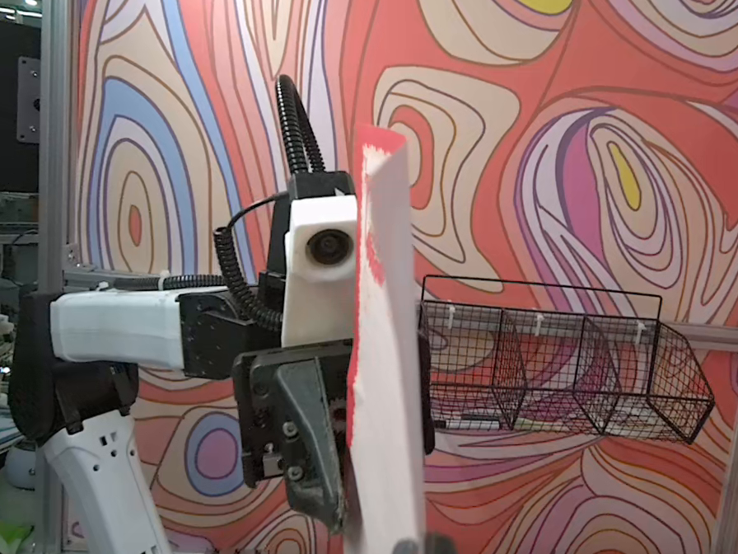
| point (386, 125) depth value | 75 centimeters |
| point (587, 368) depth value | 79 centimeters |
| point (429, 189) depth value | 76 centimeters |
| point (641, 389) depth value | 79 centimeters |
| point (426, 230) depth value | 77 centimeters |
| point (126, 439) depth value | 56 centimeters |
